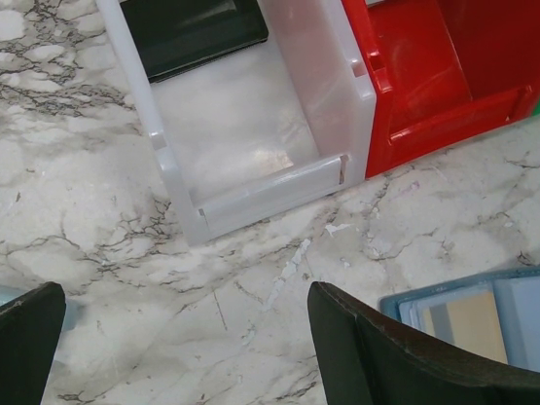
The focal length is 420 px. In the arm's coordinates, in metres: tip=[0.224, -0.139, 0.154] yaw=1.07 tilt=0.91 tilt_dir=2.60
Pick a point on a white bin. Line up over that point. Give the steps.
White bin: at (257, 122)
Going straight down, the gripper lands at: (184, 274)
Offset right in the image ≈ 0.050 m
Offset up in the image ≈ 0.105 m
Image right, in the arm's axes = (cos(yaw), sin(yaw)) = (cos(1.07), sin(1.07)) = (0.480, 0.877)
Image up, in the arm's axes = (-sin(yaw), cos(yaw)) = (-0.877, 0.480)
Move = offset right · image right + offset up · image up = 0.050 · (0.480, 0.877) + 0.105 · (-0.877, 0.480) = (-0.068, 0.094) m
Target = tip + move = (0.224, -0.139) + (-0.068, 0.094) = (0.156, -0.045) m
Length of the move = √((-0.068)² + 0.094²) = 0.116 m
Lined up before the move (within 0.02 m)? 0.116 ≥ 0.02, so no
